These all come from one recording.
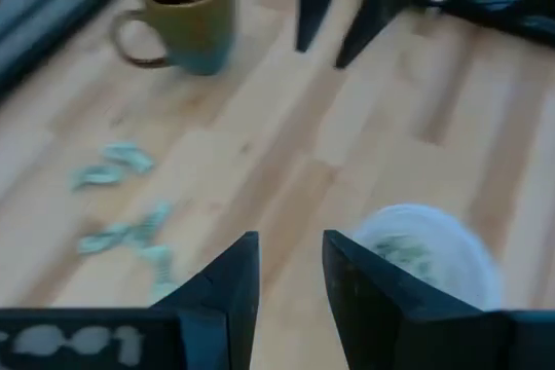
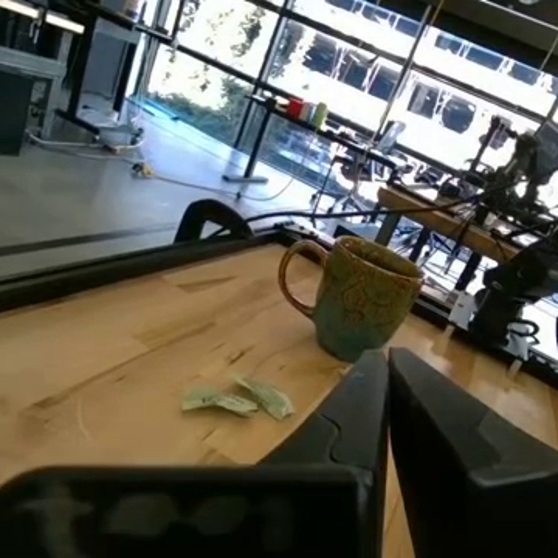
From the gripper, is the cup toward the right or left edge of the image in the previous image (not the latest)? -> left
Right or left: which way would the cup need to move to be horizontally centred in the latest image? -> left
